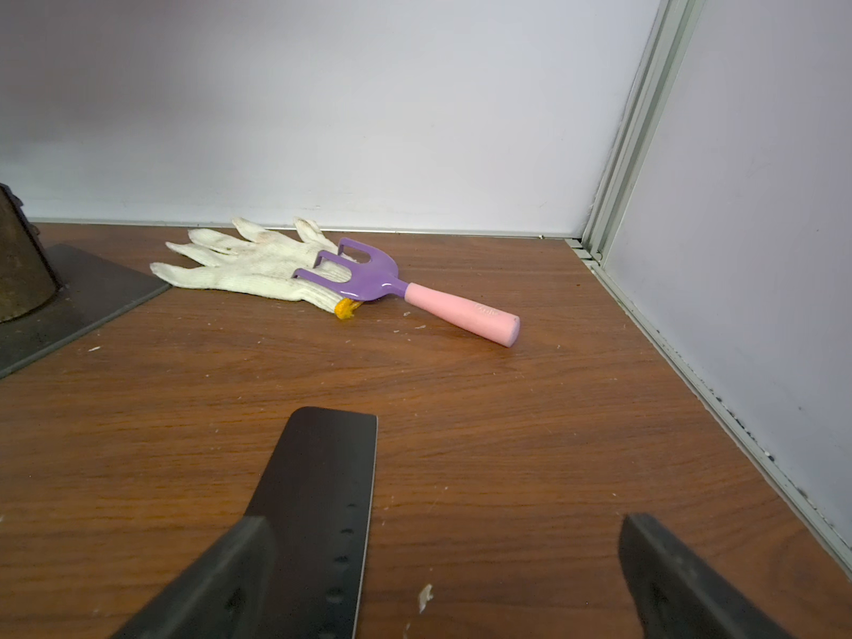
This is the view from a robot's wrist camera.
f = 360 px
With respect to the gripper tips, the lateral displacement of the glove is 0.179 metres left.
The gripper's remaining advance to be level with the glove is 0.277 metres.
